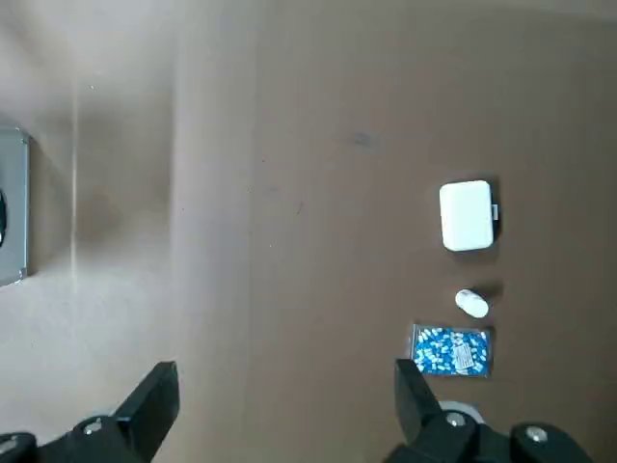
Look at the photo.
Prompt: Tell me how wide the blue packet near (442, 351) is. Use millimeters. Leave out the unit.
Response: 82

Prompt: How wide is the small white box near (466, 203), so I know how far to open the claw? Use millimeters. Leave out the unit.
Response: 76

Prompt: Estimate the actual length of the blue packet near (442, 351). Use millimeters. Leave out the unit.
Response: 139

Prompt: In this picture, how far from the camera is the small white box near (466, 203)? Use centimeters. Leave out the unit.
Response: 58.1

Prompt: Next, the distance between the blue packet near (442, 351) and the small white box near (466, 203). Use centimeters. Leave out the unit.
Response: 25.6

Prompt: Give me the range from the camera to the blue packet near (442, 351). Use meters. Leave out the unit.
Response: 0.635

